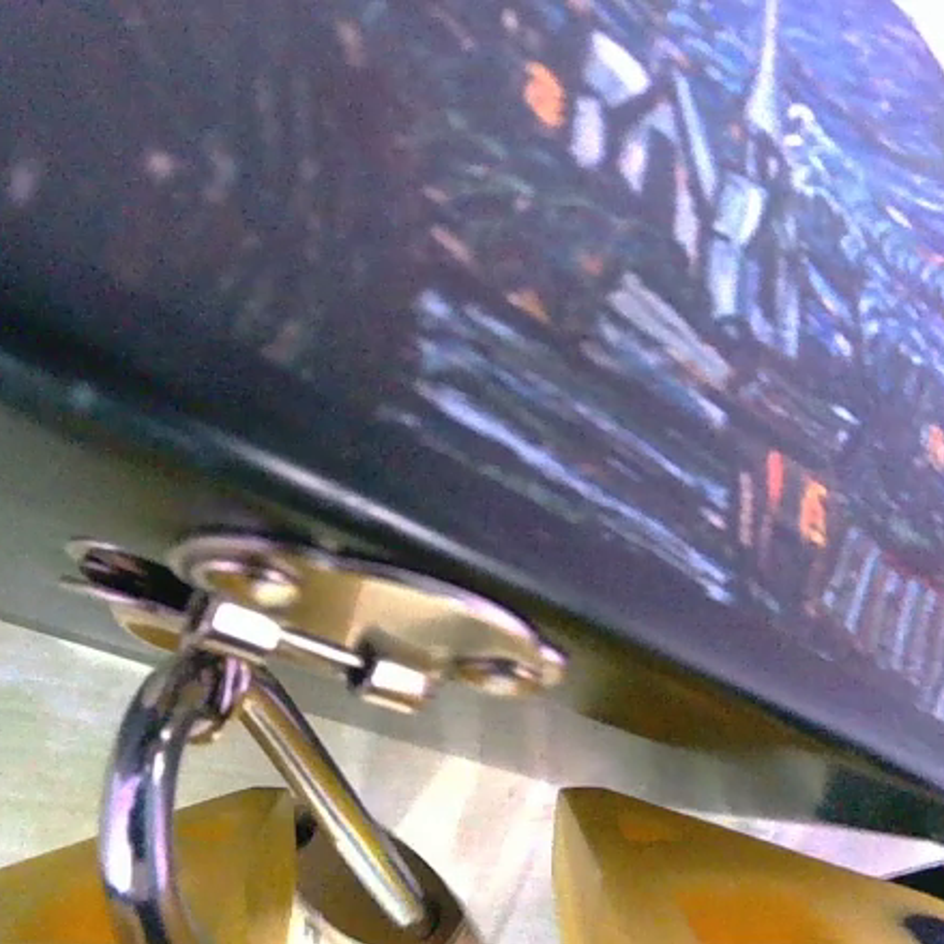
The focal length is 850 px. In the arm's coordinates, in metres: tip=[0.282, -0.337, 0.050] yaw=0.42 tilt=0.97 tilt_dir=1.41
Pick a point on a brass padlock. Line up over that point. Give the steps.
Brass padlock: pixel (344, 921)
Where the gripper would land: (423, 777)
Error right in the image: about 0.002 m
Error up in the image: about -0.018 m
Image right, in the arm's axes = (cos(yaw), sin(yaw)) = (cos(0.42), sin(0.42)) = (0.913, 0.408)
Image up, in the arm's axes = (-sin(yaw), cos(yaw)) = (-0.408, 0.913)
Move = error right * image right + error up * image up = 0.002 * (0.913, 0.408) + (-0.018) * (-0.408, 0.913) = (0.009, -0.016) m
Goal = tip + move = (0.282, -0.337) + (0.009, -0.016) = (0.291, -0.353) m
Length of the move = sqrt(0.009^2 + (-0.016)^2) = 0.018 m
Lined up already (within 0.02 m)? 0.018 < 0.02, so yes
